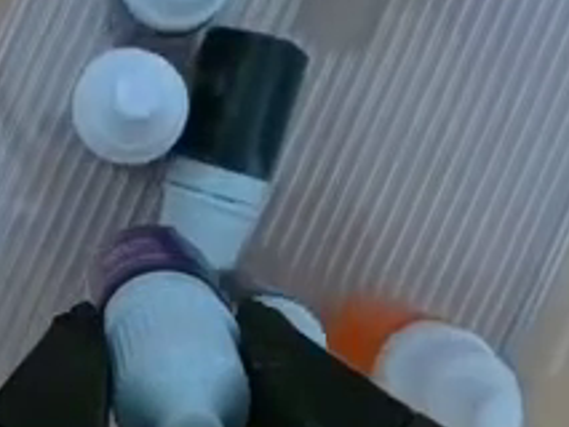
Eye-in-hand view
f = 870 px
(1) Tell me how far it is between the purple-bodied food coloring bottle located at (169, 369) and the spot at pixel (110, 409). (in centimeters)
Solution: 0.9 centimeters.
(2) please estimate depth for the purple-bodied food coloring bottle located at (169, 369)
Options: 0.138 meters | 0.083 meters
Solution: 0.083 meters
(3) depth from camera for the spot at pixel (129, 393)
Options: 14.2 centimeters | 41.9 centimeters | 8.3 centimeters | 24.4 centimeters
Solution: 8.3 centimeters
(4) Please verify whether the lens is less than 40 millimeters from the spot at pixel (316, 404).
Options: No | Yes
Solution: No
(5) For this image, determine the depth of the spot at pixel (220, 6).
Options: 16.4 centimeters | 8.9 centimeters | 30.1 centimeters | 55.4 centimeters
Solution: 16.4 centimeters
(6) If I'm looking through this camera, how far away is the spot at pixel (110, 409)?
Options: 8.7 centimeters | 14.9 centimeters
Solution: 8.7 centimeters
